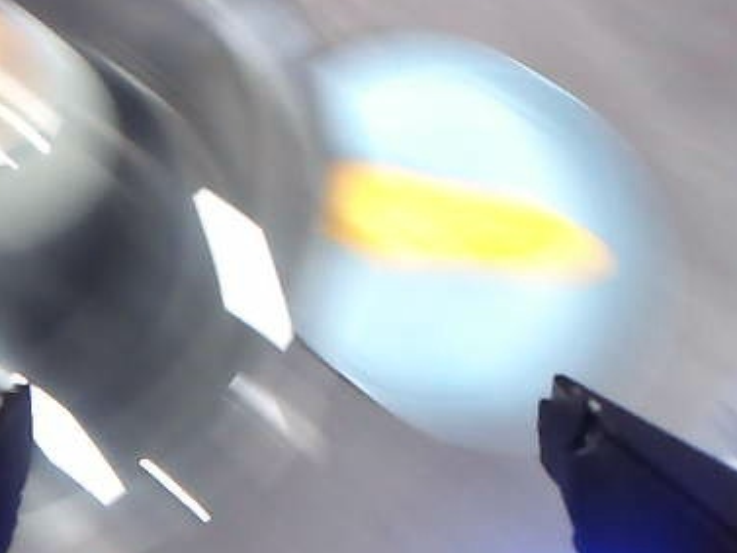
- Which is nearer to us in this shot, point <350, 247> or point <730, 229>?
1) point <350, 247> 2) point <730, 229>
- 1
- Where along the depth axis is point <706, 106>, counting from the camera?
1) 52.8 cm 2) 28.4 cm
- 1
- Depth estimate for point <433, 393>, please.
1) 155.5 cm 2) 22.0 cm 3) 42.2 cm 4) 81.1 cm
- 3
